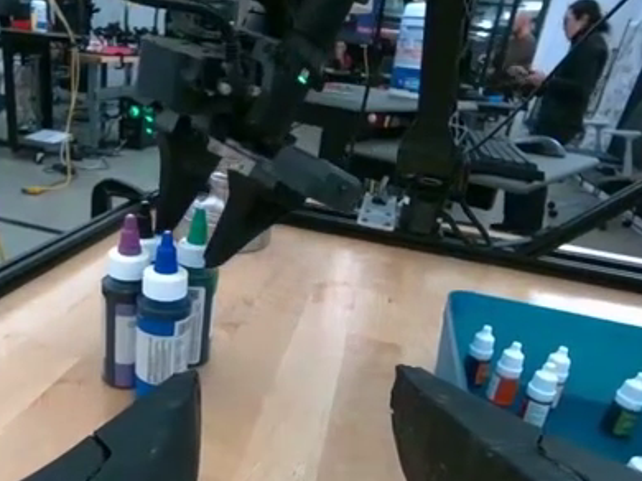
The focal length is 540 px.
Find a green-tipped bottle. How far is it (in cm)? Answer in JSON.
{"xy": [193, 244], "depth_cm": 36.9}
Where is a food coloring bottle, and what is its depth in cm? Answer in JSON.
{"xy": [127, 257], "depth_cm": 34.0}
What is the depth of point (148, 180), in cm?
354.4
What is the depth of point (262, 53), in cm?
30.8
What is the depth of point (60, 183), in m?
3.46
